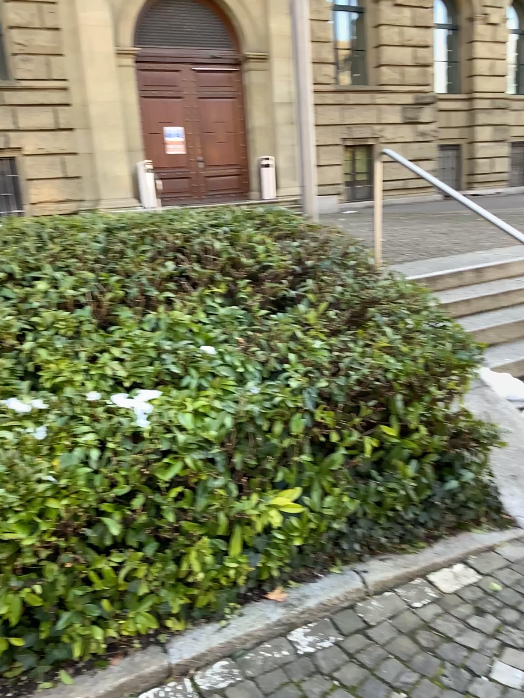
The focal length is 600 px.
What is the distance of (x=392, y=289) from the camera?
122 inches

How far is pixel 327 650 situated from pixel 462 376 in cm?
128

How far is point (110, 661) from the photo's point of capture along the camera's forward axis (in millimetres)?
2086

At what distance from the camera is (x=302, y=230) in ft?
11.9

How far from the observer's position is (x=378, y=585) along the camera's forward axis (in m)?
2.44

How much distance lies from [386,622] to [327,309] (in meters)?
1.39

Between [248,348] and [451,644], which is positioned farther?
[248,348]

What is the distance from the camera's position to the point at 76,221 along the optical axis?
3.31 meters

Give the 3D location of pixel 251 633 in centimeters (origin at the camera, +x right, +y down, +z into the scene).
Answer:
(-4, 105, 221)

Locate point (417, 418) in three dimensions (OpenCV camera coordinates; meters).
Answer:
(0.67, 0.30, 2.56)

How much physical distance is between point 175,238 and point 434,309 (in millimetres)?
1420

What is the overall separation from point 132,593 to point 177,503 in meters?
0.35

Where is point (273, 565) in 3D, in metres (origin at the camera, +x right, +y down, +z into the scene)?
(0.05, 0.85, 2.36)

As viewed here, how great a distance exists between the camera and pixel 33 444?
205 cm

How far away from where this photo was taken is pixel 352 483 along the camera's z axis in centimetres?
259

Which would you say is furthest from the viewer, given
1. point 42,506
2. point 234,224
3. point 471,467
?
point 234,224

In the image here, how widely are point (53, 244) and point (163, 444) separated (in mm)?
1324

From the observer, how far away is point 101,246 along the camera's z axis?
302 centimetres

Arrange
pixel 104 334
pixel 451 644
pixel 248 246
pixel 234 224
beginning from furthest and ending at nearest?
pixel 234 224, pixel 248 246, pixel 104 334, pixel 451 644

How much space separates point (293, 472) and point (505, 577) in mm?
1017

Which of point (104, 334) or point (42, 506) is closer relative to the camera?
point (42, 506)

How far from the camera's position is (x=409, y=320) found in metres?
2.82
